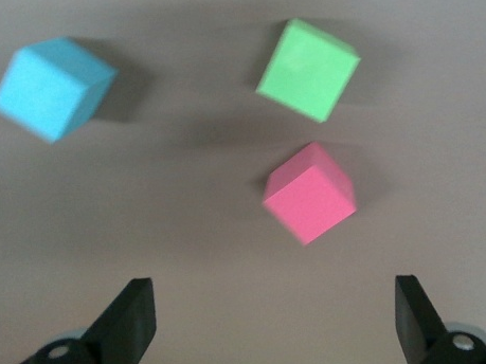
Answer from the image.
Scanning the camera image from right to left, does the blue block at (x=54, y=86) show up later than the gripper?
Yes.
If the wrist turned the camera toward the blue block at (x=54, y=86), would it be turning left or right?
Left.
